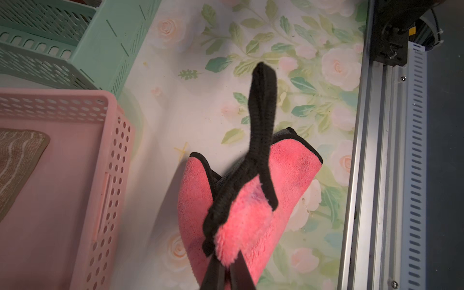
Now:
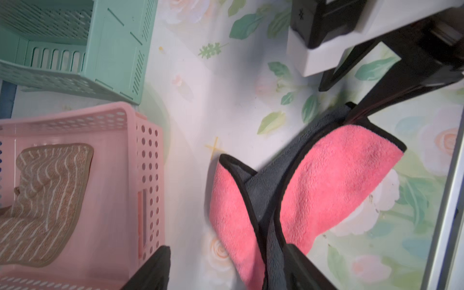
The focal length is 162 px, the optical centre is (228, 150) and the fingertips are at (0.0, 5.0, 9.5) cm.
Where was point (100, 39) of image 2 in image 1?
[94, 39]
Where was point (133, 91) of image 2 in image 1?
[111, 91]
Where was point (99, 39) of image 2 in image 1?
[93, 38]
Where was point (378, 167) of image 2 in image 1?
[307, 171]
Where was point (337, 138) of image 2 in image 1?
[283, 147]
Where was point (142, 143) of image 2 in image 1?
[116, 132]
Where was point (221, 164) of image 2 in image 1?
[194, 156]
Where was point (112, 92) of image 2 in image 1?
[91, 85]
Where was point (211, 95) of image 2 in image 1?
[185, 108]
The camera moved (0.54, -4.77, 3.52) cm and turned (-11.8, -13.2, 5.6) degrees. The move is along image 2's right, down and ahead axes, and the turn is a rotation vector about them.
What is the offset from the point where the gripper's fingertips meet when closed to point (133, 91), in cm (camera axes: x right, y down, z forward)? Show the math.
Same point in image 1: (111, 91)
Lens distortion: small
Corrected for the turn = (111, 91) rotated by (11.8, 13.2, -5.6) degrees = (147, 71)
Shift in y = 71 - 91 = -20 px
Pixels from centre = 71 - 150 = -79 px
Depth = (focal length * move down - pixels from centre * move ahead) / shift = (162 * (-4.77) - (-79) * 3.52) / (-20) = (-772.74 - (-278.08)) / (-20) = -494.66 / (-20) = 24.7 cm
Right of the camera ~ -14.5 cm
Down from the camera ~ -8.4 cm
From the fingertips = (right, down, depth) - fingertips = (-14.5, -8.4, 24.7) - (0.0, 5.0, 9.5) = (-14.5, -13.4, 15.2) cm
Between the fingers? no
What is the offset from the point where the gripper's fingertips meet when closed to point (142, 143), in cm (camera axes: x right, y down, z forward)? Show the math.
Same point in image 1: (116, 132)
Lens distortion: small
Corrected for the turn = (116, 132) rotated by (11.8, 13.2, -5.6) degrees = (159, 110)
Shift in y = 110 - 143 = -33 px
Pixels from centre = 110 - 150 = -40 px
Depth = (focal length * move down - pixels from centre * move ahead) / shift = (162 * (-4.77) - (-40) * 3.52) / (-33) = (-772.74 - (-140.8)) / (-33) = -631.94 / (-33) = 19.1 cm
Right of the camera = (x - centre x) * depth / focal length = (142 - 228) * 19.1 / 162 = -10.1 cm
Down from the camera = (y - centre y) * depth / focal length = (143 - 150) * 19.1 / 162 = -0.8 cm
From the fingertips = (right, down, depth) - fingertips = (-10.1, -0.8, 19.1) - (0.0, 5.0, 9.5) = (-10.1, -5.8, 9.6) cm
Between the fingers? no
